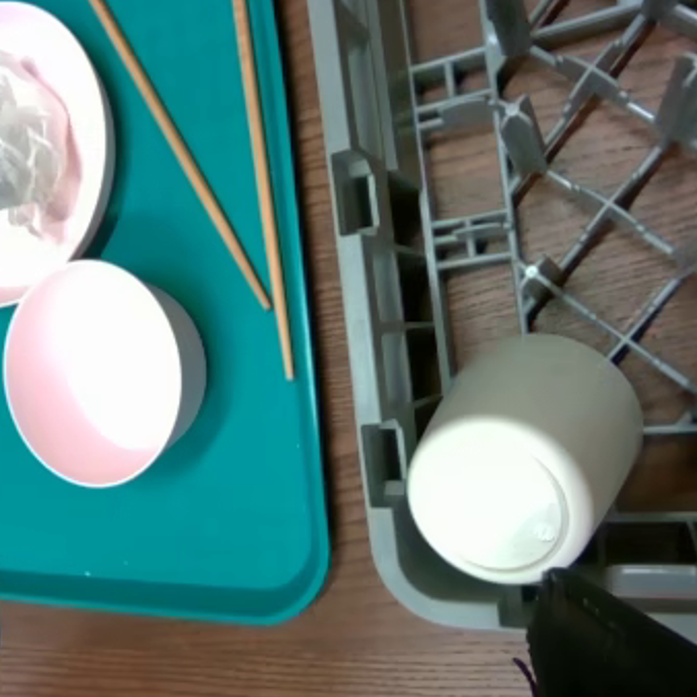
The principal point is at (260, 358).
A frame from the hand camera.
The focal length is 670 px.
Could you work out the 3D offset from the gripper's fingertips to the white cup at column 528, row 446? Three numbers please, in centimeters, along the camera axes: x right, y down, z forward.
=> (7.9, -0.9, 10.2)
